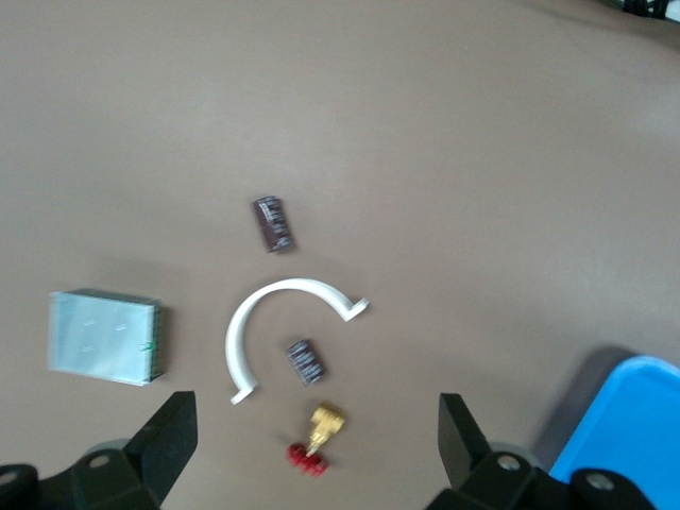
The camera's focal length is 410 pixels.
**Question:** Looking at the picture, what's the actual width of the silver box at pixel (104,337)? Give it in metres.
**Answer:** 0.134

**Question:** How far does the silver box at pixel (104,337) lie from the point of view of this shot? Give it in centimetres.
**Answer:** 49.2

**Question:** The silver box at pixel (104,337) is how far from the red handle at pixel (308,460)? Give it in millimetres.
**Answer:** 284

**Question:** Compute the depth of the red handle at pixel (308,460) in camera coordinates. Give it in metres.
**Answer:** 0.476

